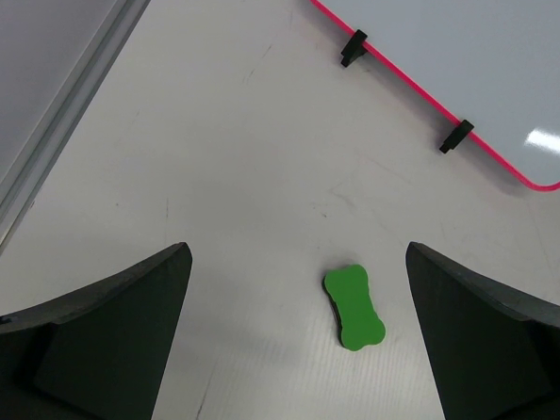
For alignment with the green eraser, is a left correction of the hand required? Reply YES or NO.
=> NO
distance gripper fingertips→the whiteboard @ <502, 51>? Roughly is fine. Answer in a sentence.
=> That's about 34 cm.
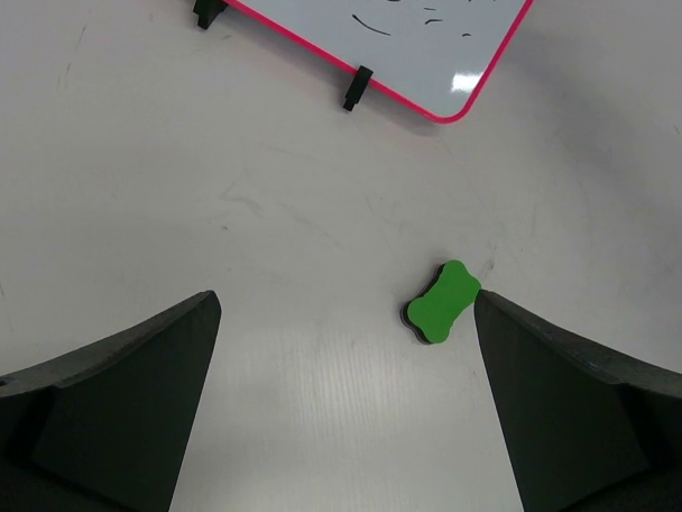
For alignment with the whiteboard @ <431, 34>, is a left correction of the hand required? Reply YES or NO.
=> NO
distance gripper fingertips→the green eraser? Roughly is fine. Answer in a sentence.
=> That's about 22 cm.
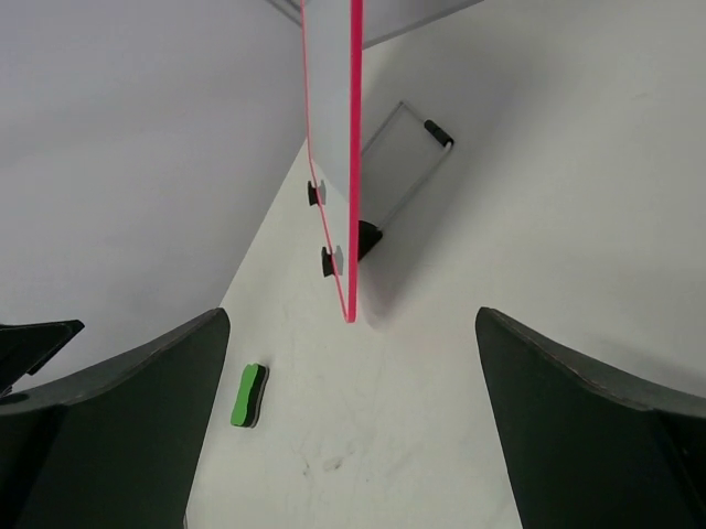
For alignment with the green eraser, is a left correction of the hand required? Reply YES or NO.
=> YES
